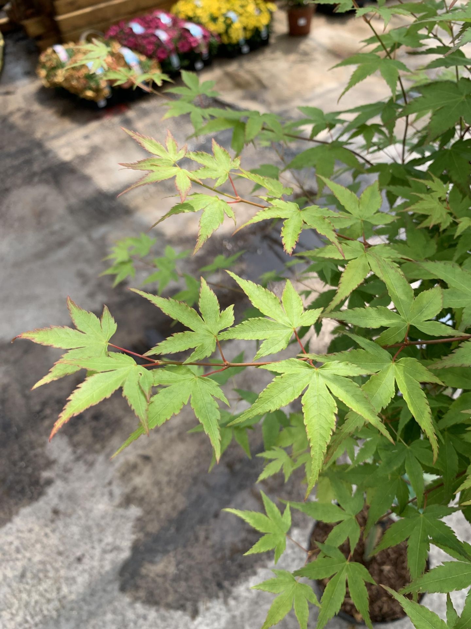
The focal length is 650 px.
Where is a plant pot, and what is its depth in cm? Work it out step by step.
Pixel: (379, 570)
Endpoints: (331, 524), (400, 619)
Apparent span = √((400 - 331)² + (619 - 524)²) = 117 px
Real span ≈ 22.0 cm
Distance from the camera = focal length × real span / apparent span = 650 × 22.0 / 117 = 122.2 cm
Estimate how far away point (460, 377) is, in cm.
77.8
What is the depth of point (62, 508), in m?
1.447
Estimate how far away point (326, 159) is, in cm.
104.3
